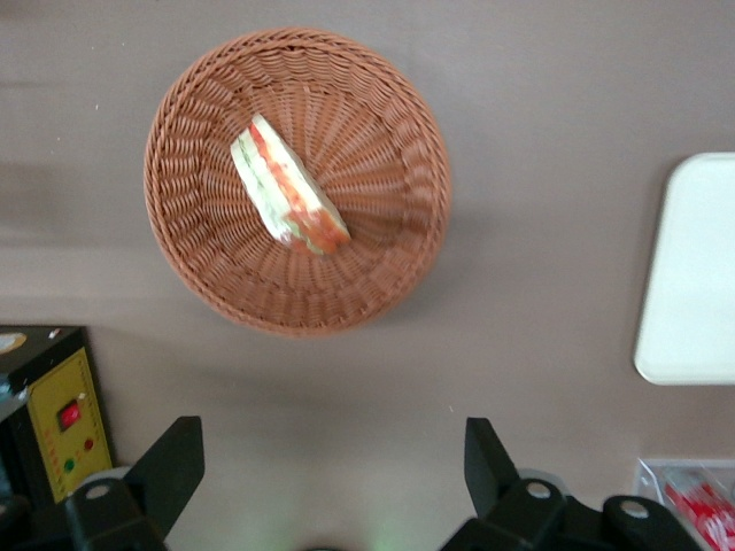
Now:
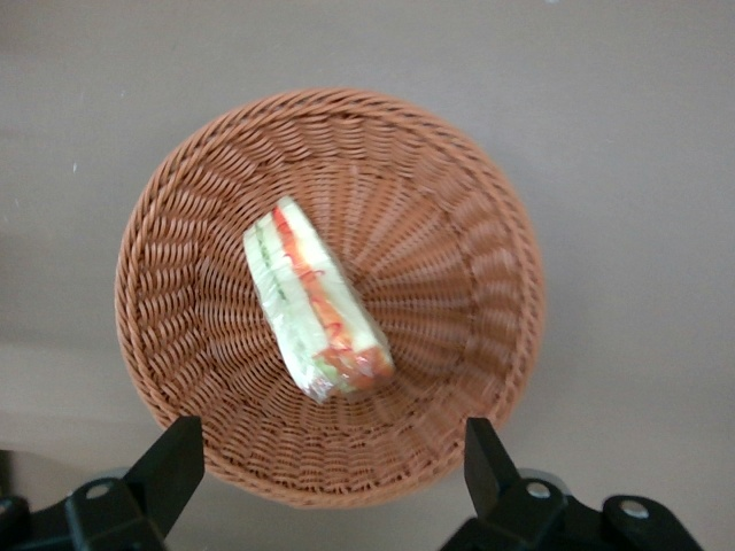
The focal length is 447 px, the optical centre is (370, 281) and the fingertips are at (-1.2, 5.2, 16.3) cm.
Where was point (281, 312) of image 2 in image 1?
[260, 194]
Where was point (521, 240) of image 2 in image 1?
[430, 132]
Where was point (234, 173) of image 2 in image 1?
[217, 100]
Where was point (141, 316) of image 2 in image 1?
[166, 212]
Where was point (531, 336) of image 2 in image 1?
[442, 203]
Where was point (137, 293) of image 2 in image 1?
[160, 195]
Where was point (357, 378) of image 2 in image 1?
[317, 237]
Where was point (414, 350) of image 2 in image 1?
[365, 224]
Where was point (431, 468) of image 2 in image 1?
[380, 303]
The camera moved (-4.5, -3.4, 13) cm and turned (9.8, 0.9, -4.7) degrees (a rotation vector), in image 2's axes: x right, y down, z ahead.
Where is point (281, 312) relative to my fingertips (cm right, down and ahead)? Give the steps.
Match in image 1: (260, 194)
Lens distortion: small
Corrected for the turn = (260, 194) rotated by (-9.8, -0.9, 4.7) degrees = (259, 262)
Disparity in y = 262 - 312 = -50 px
Pixels from centre = 262 - 281 = -19 px
Depth = (focal length · move down - pixels from centre · move ahead) / disparity = (447 · (-3.4) - (-19) · 13) / (-50) = (-1519.8 - (-247)) / (-50) = -1272.8 / (-50) = 25.5 cm
Right of the camera = (x - centre x) · depth / focal length = (281 - 370) · 25.5 / 447 = -5.1 cm
Down from the camera = (y - centre y) · depth / focal length = (312 - 281) · 25.5 / 447 = 1.8 cm
Offset = (right, down, depth) - fingertips = (-5.1, 1.8, 25.5) - (-1.2, 5.2, 16.3) = (-3.9, -3.4, 9.2) cm
Would the fingertips close on that exact spot? no
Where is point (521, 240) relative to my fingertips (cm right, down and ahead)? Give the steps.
Match in image 1: (430, 132)
Lens distortion: small
Corrected for the turn = (430, 132) rotated by (-9.8, -0.9, 4.7) degrees = (429, 218)
Disparity in x = 429 - 521 = -92 px
Pixels from centre = 429 - 370 = 59 px
Depth = (focal length · move right - pixels from centre · move ahead) / disparity = (447 · (-4.5) - 59 · 13) / (-92) = (-2011.5 - 767) / (-92) = -2778.5 / (-92) = 30.2 cm
Right of the camera = (x - centre x) · depth / focal length = (521 - 370) · 30.2 / 447 = 10.2 cm
Down from the camera = (y - centre y) · depth / focal length = (240 - 281) · 30.2 / 447 = -2.8 cm
Offset = (right, down, depth) - fingertips = (10.2, -2.8, 30.2) - (-1.2, 5.2, 16.3) = (11.4, -8.0, 13.9) cm
Would the fingertips close on that exact spot? no
